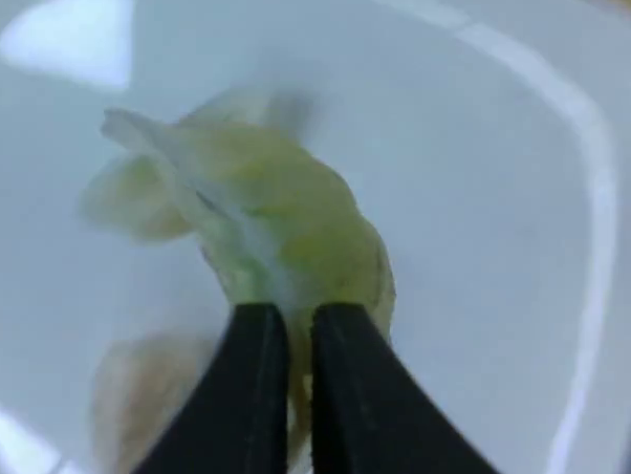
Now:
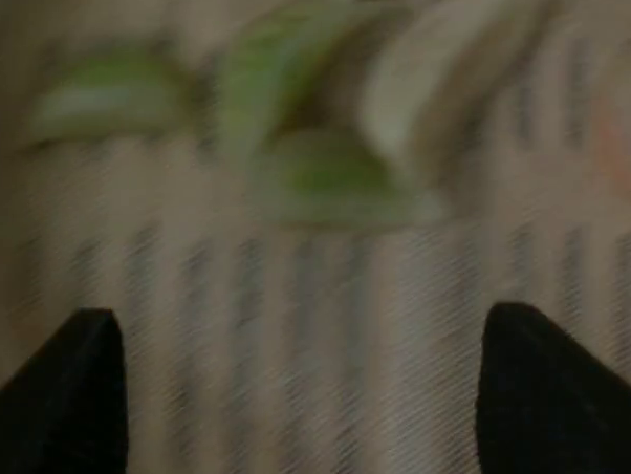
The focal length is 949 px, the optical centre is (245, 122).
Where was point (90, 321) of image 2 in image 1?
on the gripper
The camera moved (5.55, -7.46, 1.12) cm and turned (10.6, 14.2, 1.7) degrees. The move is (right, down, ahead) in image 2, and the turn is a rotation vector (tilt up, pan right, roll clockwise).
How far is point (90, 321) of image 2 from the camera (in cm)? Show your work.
Match in image 1: it moves with the camera, so can't triangulate
Estimated depth ~ 11.8 cm
